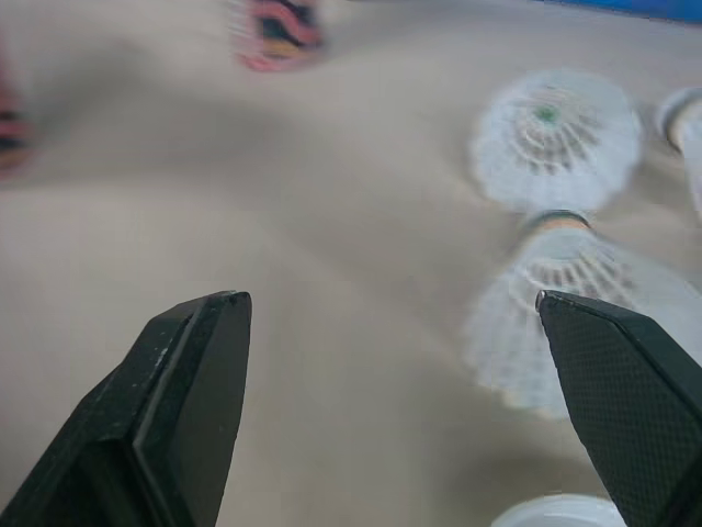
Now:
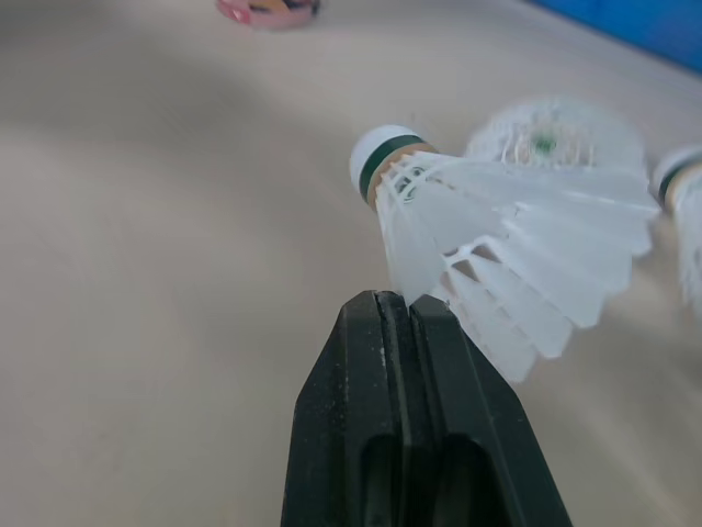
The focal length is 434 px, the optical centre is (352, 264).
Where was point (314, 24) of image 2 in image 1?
[325, 59]
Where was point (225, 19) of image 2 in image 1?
[245, 71]
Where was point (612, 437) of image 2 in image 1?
hidden
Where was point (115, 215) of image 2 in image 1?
[194, 242]
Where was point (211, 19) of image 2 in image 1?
[233, 74]
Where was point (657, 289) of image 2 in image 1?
[672, 214]
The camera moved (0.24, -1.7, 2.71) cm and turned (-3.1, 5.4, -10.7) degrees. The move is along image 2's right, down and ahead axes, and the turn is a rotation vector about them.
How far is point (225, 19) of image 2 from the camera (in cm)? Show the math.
In image 1: (245, 71)
Lens distortion: small
Corrected for the turn = (245, 71) rotated by (3.1, -5.4, 10.7) degrees = (240, 16)
Parallax in x = 240 - 225 = 15 px
Pixels from centre = 240 - 352 = -112 px
Depth = (focal length · move right - pixels from centre · move ahead) / parallax = (434 · 0.24 - (-112) · 2.71) / 15 = (104.16 - (-303.52)) / 15 = 407.68 / 15 = 27.2 cm
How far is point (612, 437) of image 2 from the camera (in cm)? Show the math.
In image 1: hidden, so can't triangulate
Depth ≈ 13.0 cm
